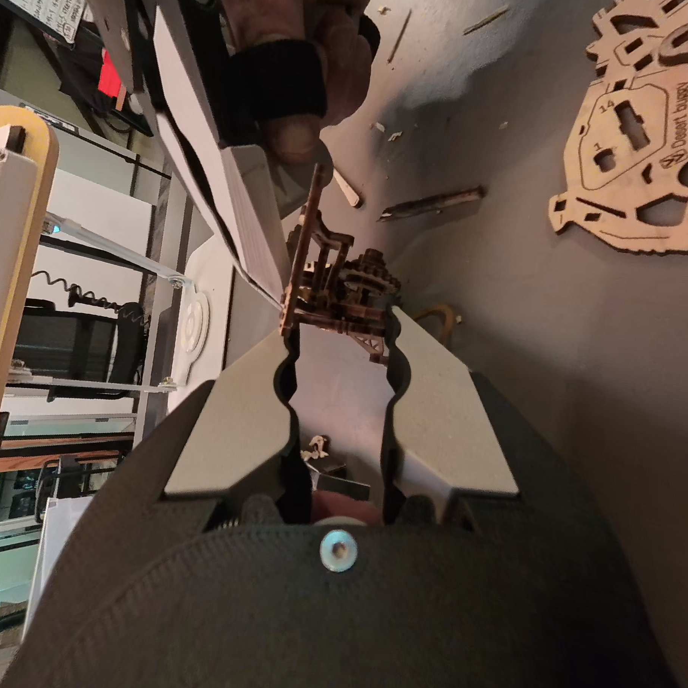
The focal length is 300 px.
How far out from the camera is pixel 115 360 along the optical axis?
172.7 centimetres

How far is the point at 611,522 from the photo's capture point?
9.0cm

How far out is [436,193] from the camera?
0.487 ft

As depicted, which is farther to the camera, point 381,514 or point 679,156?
point 381,514

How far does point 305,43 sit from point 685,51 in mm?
114

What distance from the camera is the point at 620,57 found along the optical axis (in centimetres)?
9.9

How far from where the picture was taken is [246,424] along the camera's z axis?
0.076 metres

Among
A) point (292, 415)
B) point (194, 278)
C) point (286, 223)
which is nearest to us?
point (292, 415)

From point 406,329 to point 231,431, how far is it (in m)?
0.069

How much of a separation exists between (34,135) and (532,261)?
0.399 m

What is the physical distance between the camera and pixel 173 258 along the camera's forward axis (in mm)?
516

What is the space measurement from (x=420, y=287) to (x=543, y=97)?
8.5 centimetres

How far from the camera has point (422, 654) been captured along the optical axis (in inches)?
1.57

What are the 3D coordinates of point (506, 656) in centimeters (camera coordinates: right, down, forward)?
(2.1, 4.0, 4.0)

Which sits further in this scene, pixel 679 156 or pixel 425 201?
pixel 425 201

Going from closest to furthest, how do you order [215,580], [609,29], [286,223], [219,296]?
[215,580] < [609,29] < [286,223] < [219,296]

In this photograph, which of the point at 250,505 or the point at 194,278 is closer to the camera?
the point at 250,505

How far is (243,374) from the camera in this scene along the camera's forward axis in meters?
0.092

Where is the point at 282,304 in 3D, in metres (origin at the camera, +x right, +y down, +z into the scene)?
(-0.026, -0.017, 0.126)

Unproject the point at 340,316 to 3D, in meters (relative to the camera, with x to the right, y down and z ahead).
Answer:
(-0.002, -0.012, 0.129)

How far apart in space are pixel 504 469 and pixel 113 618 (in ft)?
0.235

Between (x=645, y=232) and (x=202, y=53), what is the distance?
140 millimetres

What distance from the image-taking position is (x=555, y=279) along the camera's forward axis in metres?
0.108
